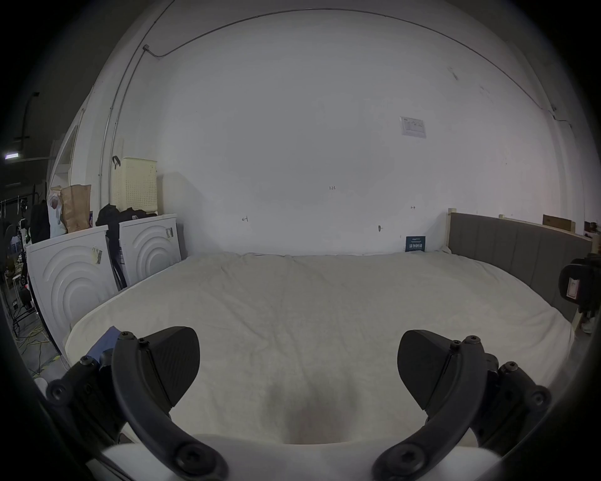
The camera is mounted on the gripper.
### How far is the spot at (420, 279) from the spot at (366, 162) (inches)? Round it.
34 inches

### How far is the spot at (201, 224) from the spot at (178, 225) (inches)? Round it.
11 inches

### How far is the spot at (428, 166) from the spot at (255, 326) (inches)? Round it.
59 inches

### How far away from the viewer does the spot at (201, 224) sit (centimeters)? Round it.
134 centimeters

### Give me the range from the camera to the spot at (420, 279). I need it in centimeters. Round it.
69 centimeters

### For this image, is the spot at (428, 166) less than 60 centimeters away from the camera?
no

